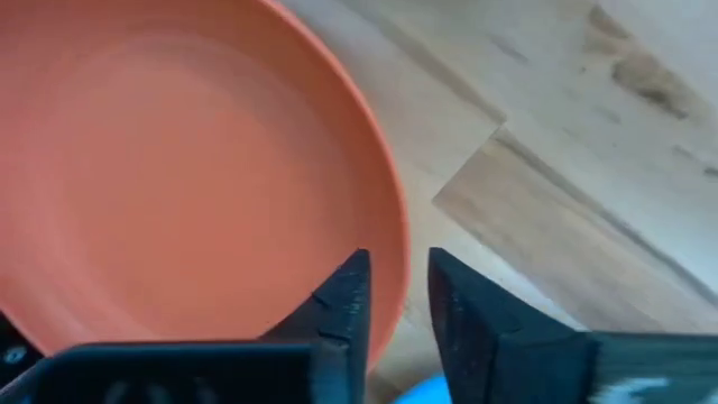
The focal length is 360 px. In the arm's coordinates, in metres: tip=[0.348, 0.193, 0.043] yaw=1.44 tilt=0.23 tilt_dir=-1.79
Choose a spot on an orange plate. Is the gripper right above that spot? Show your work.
Orange plate: at (198, 180)
Where the gripper would land: (413, 225)
Error right in the picture ≈ -0.094 m
Error up in the picture ≈ 0.011 m
Picture right, in the arm's axes = (cos(yaw), sin(yaw)) = (cos(1.44), sin(1.44)) = (0.130, 0.991)
Picture up, in the arm's axes = (-sin(yaw), cos(yaw)) = (-0.991, 0.130)
Move = error right × picture right + error up × picture up = -0.094 × (0.130, 0.991) + 0.011 × (-0.991, 0.130) = (-0.023, -0.092) m
Target = tip + move = (0.348, 0.193) + (-0.023, -0.092) = (0.325, 0.101) m
Distance to move = √((-0.023)² + (-0.092)²) = 0.095 m
Lined up (within 0.02 m)? 0.095 ≥ 0.02, so no
